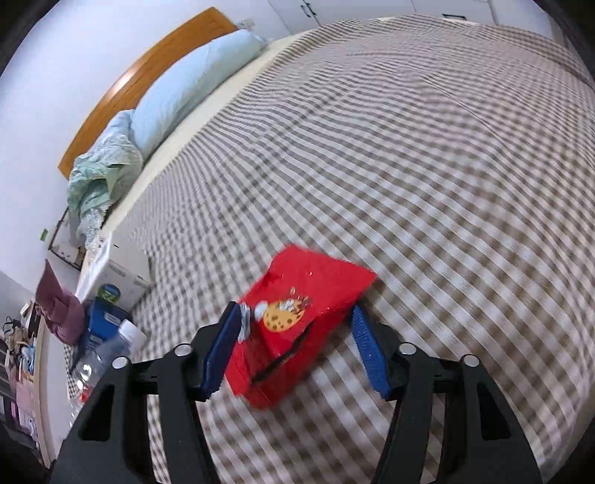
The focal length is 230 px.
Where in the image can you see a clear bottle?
[108, 354]

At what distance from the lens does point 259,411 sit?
0.11 meters

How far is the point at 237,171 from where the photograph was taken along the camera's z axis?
26.1 centimetres

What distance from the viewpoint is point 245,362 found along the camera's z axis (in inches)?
4.29

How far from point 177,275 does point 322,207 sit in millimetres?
166

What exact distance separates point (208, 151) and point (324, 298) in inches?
14.57

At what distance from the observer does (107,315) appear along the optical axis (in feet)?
0.64

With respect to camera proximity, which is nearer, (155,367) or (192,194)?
(155,367)

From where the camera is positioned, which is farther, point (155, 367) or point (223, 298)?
point (223, 298)

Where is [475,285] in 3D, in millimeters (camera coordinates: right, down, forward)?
(89, 18, 88)

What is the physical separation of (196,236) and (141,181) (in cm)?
69.6

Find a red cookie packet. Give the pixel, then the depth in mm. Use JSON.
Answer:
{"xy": [305, 309], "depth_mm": 107}

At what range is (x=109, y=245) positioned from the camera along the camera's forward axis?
21.3 centimetres

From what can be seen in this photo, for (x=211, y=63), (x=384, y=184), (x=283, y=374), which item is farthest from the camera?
(x=211, y=63)

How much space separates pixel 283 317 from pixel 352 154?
5.50 inches

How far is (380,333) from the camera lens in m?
0.08

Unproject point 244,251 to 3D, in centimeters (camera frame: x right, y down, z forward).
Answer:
(-4.1, 0.2, 18.2)

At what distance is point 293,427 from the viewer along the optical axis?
0.10m

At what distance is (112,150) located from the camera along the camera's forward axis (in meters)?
0.65
